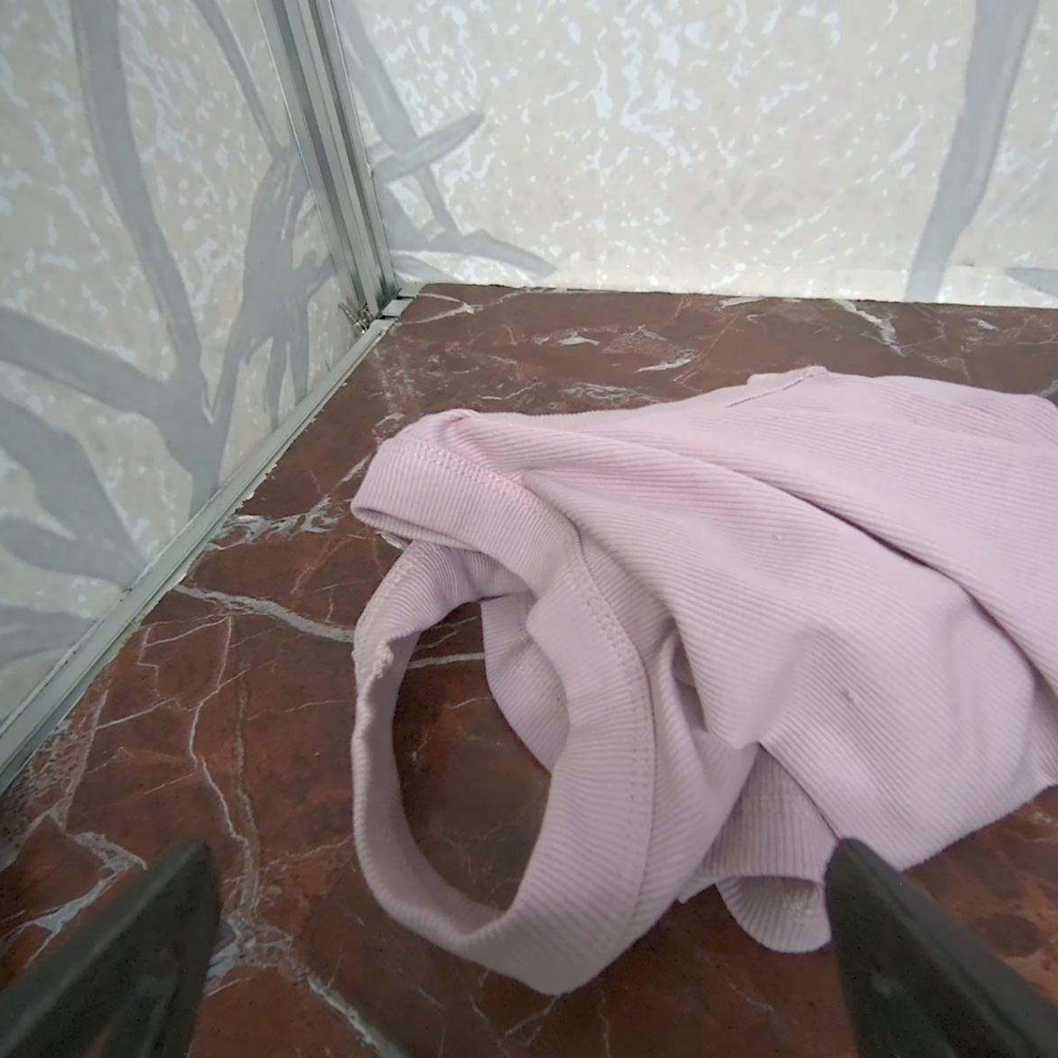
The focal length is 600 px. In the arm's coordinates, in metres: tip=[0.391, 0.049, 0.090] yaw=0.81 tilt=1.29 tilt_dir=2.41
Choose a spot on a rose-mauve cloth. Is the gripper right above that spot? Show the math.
Rose-mauve cloth: at (832, 605)
Spot straight below the gripper: (544, 963)
Error right in the image ~ 0.069 m
Error up in the image ~ 0.053 m
Image right, in the arm's axes = (cos(yaw), sin(yaw)) = (cos(0.81), sin(0.81)) = (0.689, 0.724)
Image up, in the arm's axes = (-sin(yaw), cos(yaw)) = (-0.724, 0.689)
Move = error right * image right + error up * image up = 0.069 * (0.689, 0.724) + 0.053 * (-0.724, 0.689) = (0.009, 0.086) m
Target = tip + move = (0.391, 0.049) + (0.009, 0.086) = (0.400, 0.135) m
Distance to move = sqrt(0.009**2 + 0.086**2) = 0.086 m
Lined up (within 0.02 m)? 0.086 >= 0.02, so no
